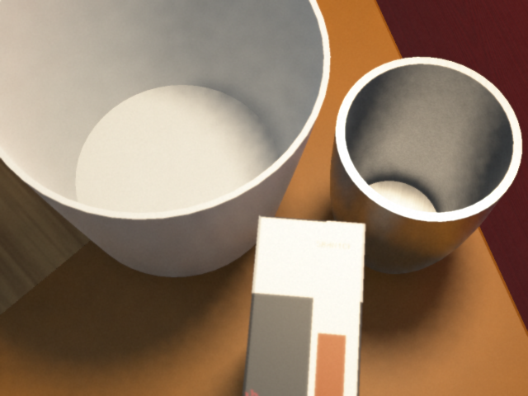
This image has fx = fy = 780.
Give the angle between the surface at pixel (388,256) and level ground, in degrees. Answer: 85°.
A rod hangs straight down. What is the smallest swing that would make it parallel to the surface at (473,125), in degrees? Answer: 2°.
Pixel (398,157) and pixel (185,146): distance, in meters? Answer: 0.107 m.
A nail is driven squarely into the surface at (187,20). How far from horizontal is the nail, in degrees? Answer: 8°.
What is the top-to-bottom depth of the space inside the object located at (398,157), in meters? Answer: 0.092 m.
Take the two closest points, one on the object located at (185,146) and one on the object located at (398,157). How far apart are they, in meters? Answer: 0.008 m.
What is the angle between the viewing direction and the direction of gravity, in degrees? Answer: 24°.
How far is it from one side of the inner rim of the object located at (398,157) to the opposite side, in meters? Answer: 0.065 m.
